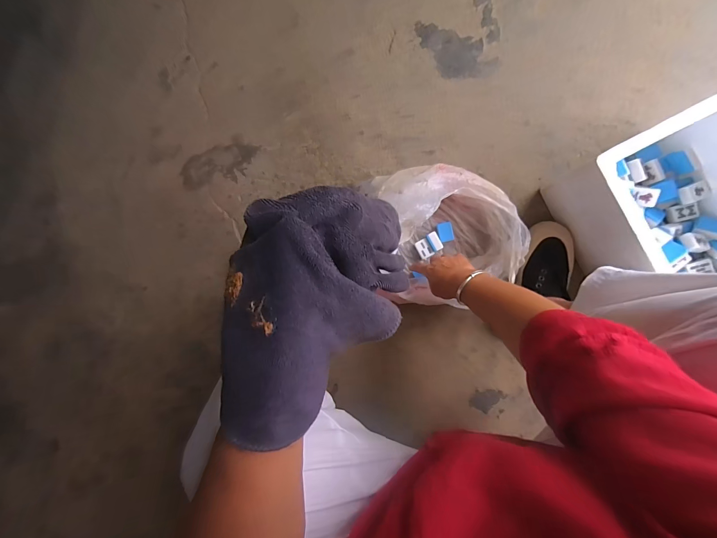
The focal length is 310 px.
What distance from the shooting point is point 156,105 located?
0.743 m

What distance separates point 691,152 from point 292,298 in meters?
0.737

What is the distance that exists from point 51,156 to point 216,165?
15.97 inches

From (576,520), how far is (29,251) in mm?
1250

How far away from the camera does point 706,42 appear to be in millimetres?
580

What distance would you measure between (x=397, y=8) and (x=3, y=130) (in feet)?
3.428

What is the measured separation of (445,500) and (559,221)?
1.877 ft

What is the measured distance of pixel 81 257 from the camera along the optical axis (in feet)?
2.607

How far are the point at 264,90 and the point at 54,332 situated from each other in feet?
2.597

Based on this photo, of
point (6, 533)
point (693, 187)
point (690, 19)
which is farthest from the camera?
point (6, 533)

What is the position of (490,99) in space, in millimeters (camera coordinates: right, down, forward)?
(277, -356, 652)

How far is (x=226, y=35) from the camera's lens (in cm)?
71.8

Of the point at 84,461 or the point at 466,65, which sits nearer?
the point at 466,65

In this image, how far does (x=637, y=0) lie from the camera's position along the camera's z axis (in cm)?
59.9

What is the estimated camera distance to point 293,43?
2.313 feet

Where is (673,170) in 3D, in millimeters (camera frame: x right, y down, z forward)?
(547, -171, 537)

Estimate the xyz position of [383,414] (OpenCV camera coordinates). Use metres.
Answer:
(0.057, 0.329, 0.701)

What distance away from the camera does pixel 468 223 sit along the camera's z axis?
2.153 ft

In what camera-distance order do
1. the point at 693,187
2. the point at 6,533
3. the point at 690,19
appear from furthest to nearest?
the point at 6,533 > the point at 690,19 > the point at 693,187

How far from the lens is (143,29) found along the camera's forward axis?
2.412 feet

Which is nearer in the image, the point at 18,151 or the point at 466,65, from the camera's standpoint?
the point at 466,65

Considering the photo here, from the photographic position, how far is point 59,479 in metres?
0.814

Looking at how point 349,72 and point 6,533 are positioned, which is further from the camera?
point 6,533
